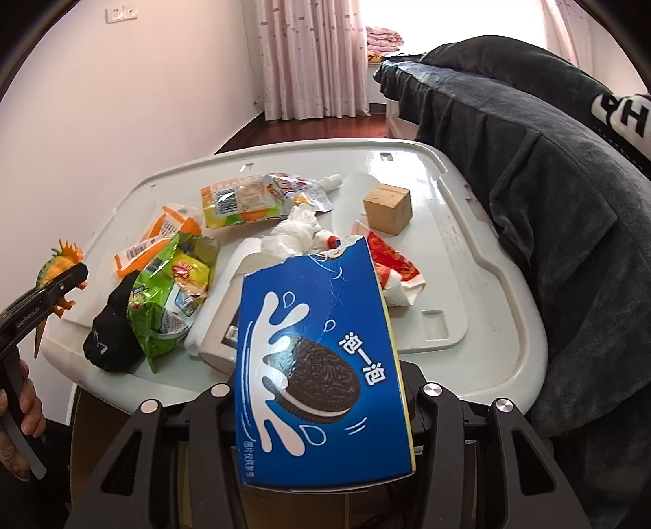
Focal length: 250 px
[INFO] the red packet at x=396, y=260 z distance from camera: 180 mm
[INFO] the torn blue cookie box at x=321, y=366 z distance from camera: 68 mm
[INFO] the orange wrapper at x=156, y=240 z distance from camera: 234 mm
[INFO] the wooden block at x=387, y=207 z distance from camera: 216 mm
[INFO] the green snack bag at x=171, y=301 z distance from camera: 159 mm
[INFO] the white plastic lid at x=331, y=182 z distance from camera: 290 mm
[INFO] farther from camera (the spot at x=202, y=172 vs the spouted drink pouch at x=260, y=197): the spot at x=202, y=172
